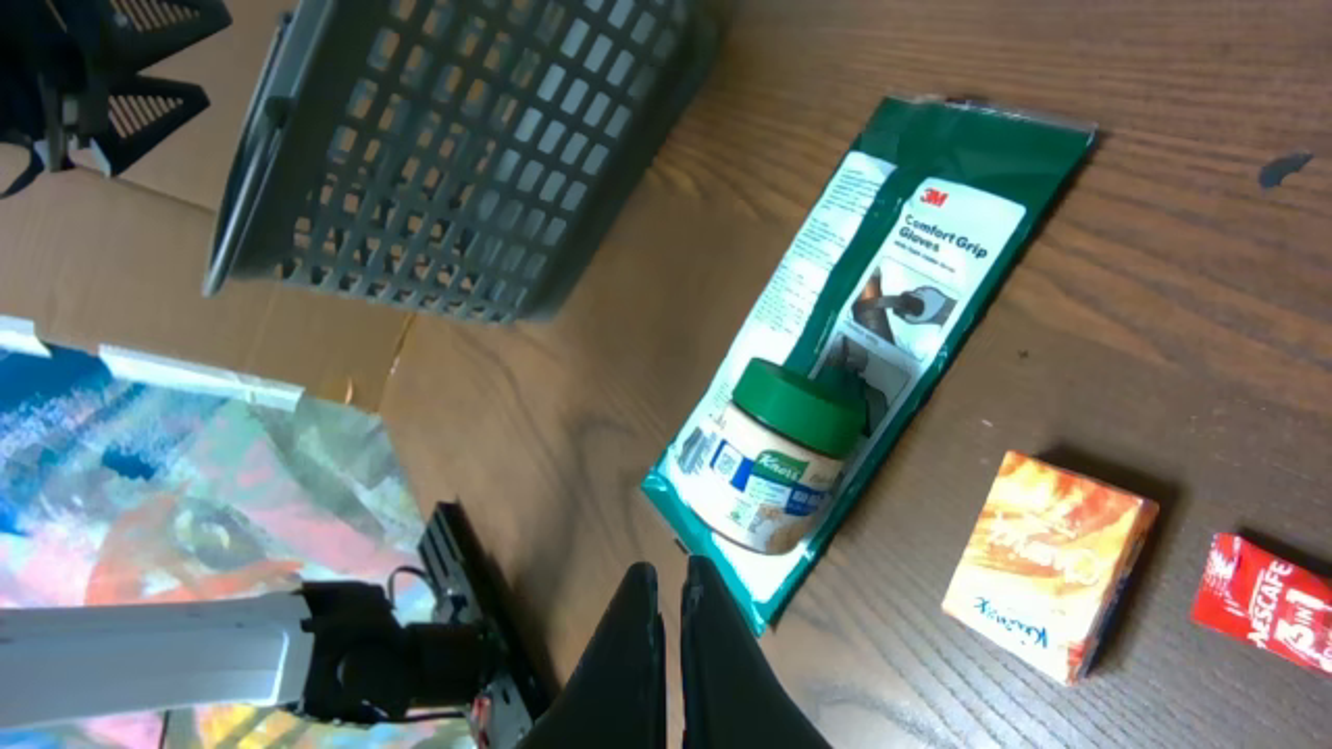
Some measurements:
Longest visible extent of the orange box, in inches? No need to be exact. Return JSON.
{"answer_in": 3}
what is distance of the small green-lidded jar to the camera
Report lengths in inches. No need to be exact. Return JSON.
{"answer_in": 13}
